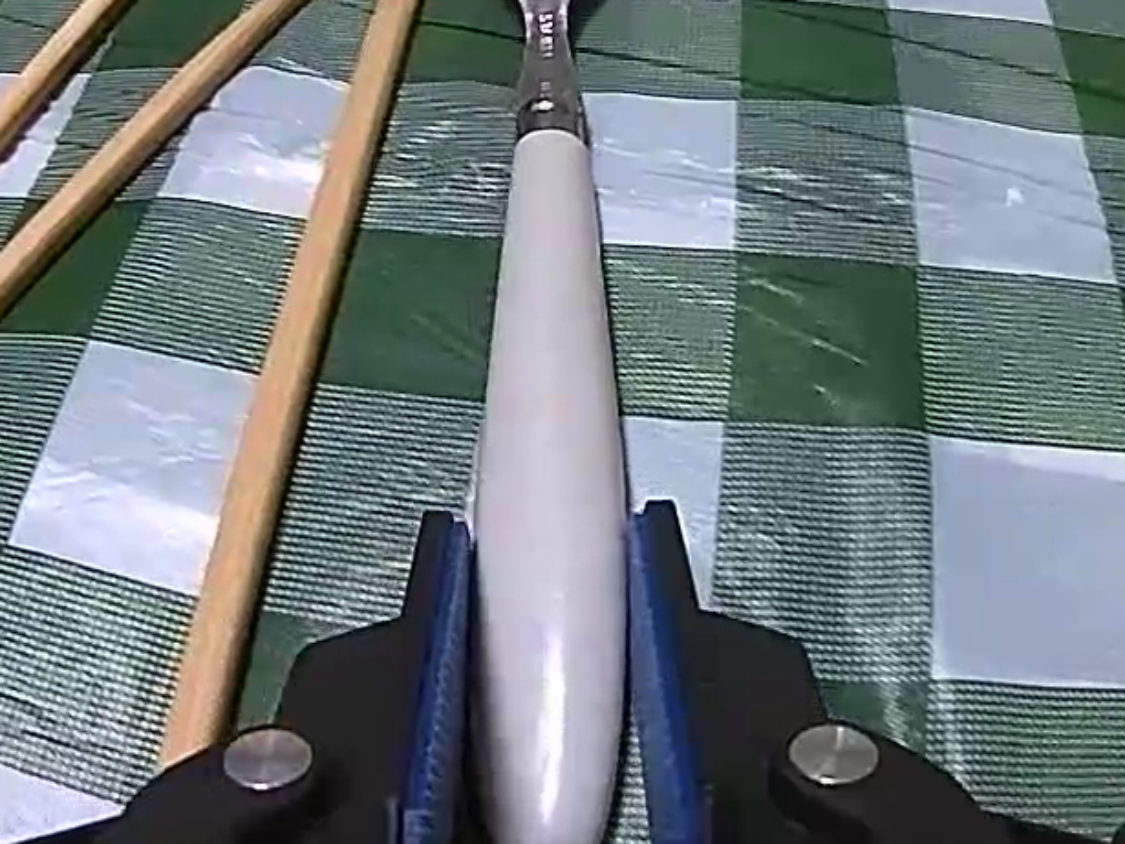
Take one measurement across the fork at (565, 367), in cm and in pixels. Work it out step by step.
True span ≈ 1.5 cm
Edge pixels: (487, 367), (615, 367)
Apparent span = 615 - 487 = 128 px
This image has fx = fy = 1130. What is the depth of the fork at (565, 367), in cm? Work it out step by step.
Distance from the camera = focal length · true span / apparent span = 1130 · 1.5 / 128 = 13.2 cm
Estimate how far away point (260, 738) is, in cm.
8.0
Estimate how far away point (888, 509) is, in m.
0.13
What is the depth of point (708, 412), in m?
0.14
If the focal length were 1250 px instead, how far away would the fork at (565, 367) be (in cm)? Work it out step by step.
Distance from the camera = focal length · true span / apparent span = 1250 · 1.5 / 128 = 14.6 cm
